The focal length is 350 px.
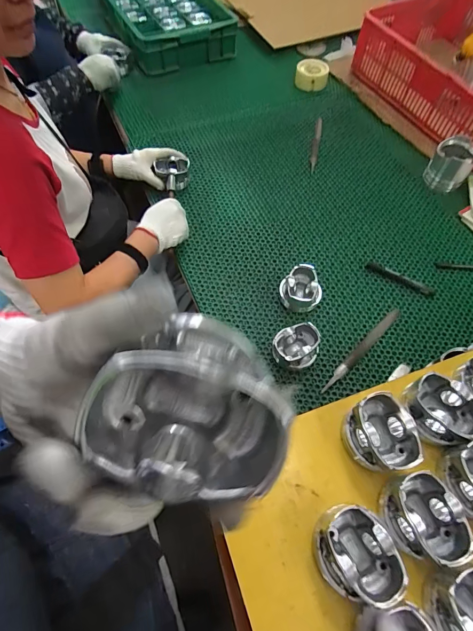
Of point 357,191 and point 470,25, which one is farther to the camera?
point 470,25

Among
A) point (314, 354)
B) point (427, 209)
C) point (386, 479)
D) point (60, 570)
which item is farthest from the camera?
point (427, 209)

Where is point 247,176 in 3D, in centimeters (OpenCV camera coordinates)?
(2.8, -34.1, 86.3)

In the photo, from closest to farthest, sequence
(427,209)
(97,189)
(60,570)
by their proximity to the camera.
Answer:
(60,570) → (97,189) → (427,209)

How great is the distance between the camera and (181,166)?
0.84 m

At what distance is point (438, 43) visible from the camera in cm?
108.6

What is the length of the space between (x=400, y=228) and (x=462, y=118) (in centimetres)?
34.0

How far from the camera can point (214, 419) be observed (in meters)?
0.17

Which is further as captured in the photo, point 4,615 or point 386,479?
point 386,479

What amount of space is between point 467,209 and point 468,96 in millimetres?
276

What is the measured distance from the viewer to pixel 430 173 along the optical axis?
0.85 m

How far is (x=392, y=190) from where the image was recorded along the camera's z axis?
857 millimetres

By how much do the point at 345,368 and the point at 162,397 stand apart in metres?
0.52

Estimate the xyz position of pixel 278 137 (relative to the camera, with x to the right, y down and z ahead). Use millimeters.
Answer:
(113, -482, 953)

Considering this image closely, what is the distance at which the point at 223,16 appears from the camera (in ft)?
3.65

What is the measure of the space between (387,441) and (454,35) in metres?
1.33

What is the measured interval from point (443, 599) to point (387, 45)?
4.003 feet

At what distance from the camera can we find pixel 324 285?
721 mm

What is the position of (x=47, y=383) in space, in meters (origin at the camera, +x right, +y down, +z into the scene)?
(-0.090, 0.032, 0.167)

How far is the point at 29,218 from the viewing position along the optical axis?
50.9cm

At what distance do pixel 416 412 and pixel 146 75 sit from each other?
3.690 feet

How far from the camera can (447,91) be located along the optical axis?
859 millimetres

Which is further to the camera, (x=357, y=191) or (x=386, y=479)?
(x=357, y=191)
